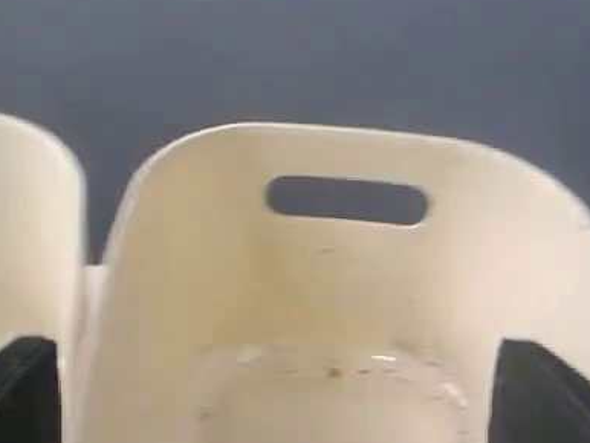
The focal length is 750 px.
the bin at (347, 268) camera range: 36.6 centimeters.
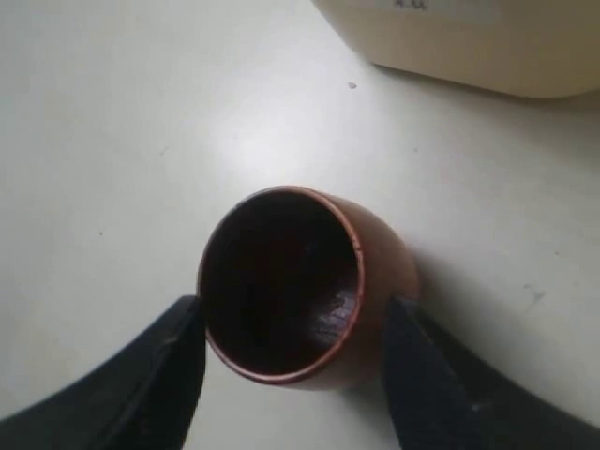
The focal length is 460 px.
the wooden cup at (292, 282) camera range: 21.4 centimeters.
